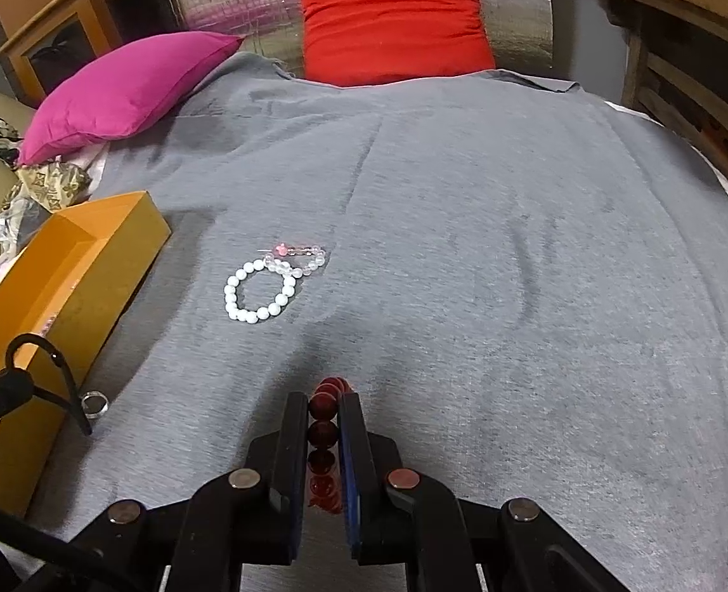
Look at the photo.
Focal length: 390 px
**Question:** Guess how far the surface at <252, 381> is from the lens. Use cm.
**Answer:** 25.3 cm

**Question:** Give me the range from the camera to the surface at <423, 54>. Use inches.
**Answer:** 25.9 in

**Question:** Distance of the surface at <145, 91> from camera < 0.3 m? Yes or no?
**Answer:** no

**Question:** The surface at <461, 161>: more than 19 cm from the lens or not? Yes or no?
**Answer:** yes

